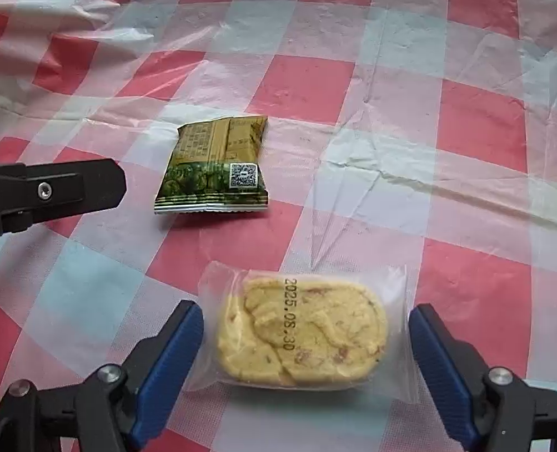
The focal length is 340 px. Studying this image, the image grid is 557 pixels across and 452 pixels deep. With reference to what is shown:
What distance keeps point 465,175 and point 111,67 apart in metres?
0.28

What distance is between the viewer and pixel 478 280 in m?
0.13

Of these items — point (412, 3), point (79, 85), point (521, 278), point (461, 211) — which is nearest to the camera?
point (521, 278)

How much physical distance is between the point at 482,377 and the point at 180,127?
17.8 centimetres

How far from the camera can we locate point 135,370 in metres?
0.08

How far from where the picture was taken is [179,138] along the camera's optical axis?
16.6cm

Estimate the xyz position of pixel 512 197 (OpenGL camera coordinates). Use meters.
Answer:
(0.118, 0.014, -0.144)

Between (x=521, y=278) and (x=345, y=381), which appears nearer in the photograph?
(x=345, y=381)

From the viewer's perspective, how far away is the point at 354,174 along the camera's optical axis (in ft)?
0.53

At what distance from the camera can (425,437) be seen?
9.7cm

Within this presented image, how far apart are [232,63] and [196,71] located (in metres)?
0.03

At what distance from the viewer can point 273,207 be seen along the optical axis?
15.7 cm

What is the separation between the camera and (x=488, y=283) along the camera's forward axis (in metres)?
0.13

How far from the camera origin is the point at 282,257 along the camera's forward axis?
0.14 metres

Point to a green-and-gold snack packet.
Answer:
(216, 167)

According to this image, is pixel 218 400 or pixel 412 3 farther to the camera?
pixel 412 3

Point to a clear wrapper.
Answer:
(302,330)

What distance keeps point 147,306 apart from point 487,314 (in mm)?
142

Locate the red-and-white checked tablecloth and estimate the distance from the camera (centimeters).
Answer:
(468, 95), 17.1 centimeters

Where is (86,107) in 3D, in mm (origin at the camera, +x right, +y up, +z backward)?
(-149, 89, -221)
